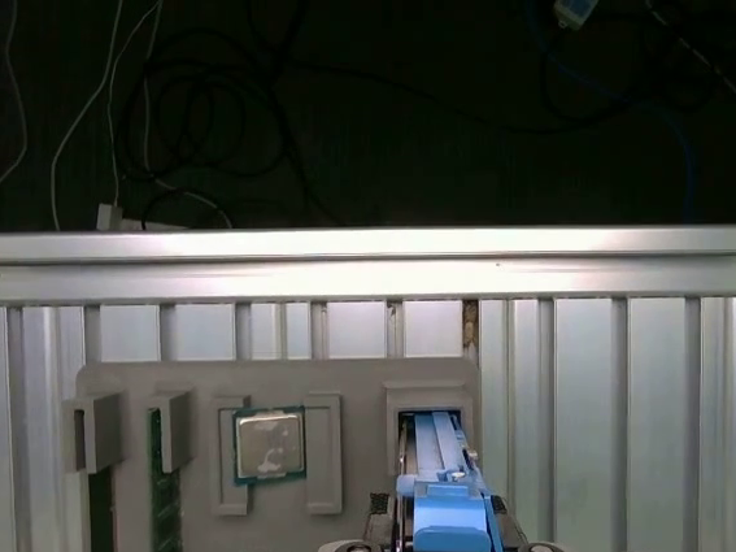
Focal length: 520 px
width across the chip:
3.3 centimetres.
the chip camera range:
25.5 centimetres.
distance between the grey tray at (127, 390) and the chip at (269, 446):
7.8 centimetres.
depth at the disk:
17.6 centimetres.
